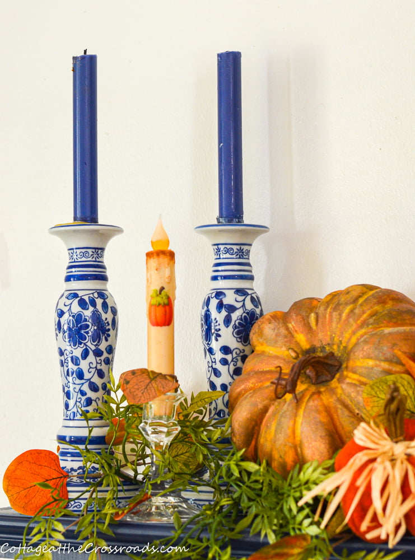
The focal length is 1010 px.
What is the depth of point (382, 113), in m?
1.002
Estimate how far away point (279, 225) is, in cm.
104.1
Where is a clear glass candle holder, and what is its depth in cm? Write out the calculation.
Location: (158, 444)
Edge pixels: (161, 396), (161, 521)
Apparent size = 521 - 396 = 125 px
Physical size ~ 10.4 cm
Distance = focal length * physical size / apparent size = 1010 * 10.4 / 125 = 84.0 cm
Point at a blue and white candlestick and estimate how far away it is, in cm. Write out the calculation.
Location: (85, 348)
Edge pixels: (78, 509), (87, 225)
Apparent size = sqrt((87 - 78)**2 + (509 - 225)**2) = 284 px
Physical size ~ 26.0 cm
Distance = focal length * physical size / apparent size = 1010 * 26.0 / 284 = 92.5 cm
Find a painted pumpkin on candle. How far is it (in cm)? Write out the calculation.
Location: (160, 308)
Edge pixels: (160, 287), (161, 326)
Apparent size = sqrt((161 - 160)**2 + (326 - 287)**2) = 39 px
Physical size ~ 3.5 cm
Distance = focal length * physical size / apparent size = 1010 * 3.5 / 39 = 90.6 cm
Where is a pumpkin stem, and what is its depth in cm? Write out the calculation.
Location: (308, 368)
Edge pixels: (275, 388), (338, 359)
Apparent size = sqrt((338 - 275)**2 + (388 - 359)**2) = 69 px
Physical size ~ 5.7 cm
Distance = focal length * physical size / apparent size = 1010 * 5.7 / 69 = 83.4 cm
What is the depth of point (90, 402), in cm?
91.4
